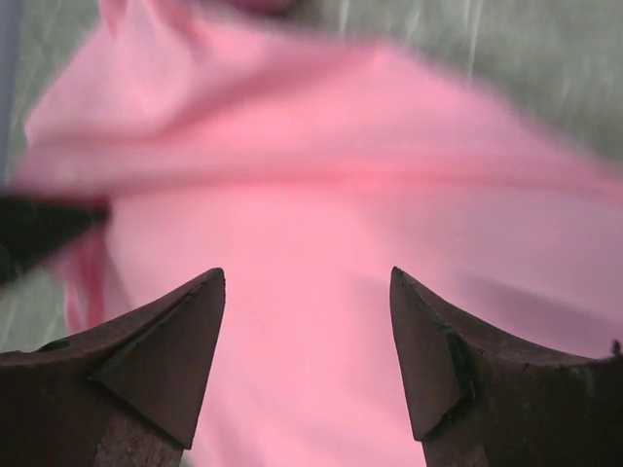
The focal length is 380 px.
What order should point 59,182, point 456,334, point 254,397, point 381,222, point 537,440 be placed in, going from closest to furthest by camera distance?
1. point 537,440
2. point 456,334
3. point 381,222
4. point 254,397
5. point 59,182

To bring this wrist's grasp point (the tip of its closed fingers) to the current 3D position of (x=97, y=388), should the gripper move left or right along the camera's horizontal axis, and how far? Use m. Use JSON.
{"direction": "left", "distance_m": 0.033}

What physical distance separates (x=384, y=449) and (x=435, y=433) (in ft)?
0.543

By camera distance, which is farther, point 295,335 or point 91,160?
point 91,160

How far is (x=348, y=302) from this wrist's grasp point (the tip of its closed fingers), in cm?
9.0

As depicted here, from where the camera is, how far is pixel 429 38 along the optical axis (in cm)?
29.4

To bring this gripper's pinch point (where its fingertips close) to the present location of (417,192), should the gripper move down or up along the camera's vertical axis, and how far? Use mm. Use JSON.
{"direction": "up", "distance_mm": 41}

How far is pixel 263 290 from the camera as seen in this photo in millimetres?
256

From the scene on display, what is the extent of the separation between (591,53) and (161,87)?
30.0 cm

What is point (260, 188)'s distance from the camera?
0.260m

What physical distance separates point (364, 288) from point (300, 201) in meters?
0.069

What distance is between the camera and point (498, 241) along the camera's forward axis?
0.642 ft

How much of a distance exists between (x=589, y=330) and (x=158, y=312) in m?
0.186

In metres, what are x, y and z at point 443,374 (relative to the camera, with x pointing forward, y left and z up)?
(0.084, -0.027, -0.031)

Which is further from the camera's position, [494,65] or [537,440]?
[494,65]

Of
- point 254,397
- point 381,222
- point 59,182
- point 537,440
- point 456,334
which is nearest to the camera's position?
point 537,440

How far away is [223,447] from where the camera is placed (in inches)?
11.37

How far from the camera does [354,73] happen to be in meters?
0.250

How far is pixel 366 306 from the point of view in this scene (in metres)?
0.227

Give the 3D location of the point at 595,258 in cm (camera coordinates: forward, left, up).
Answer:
(17.7, -12.9, -1.3)

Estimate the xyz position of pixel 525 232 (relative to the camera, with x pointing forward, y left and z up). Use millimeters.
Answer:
(191, -104, 0)

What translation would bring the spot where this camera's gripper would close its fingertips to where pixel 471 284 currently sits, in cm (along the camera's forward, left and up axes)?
(4.8, -8.4, -0.9)

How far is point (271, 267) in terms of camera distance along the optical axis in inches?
9.98

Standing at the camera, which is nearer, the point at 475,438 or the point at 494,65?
the point at 475,438

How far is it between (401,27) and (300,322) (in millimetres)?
241

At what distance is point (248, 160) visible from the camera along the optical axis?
0.857 ft

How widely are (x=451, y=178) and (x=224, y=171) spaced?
0.152m
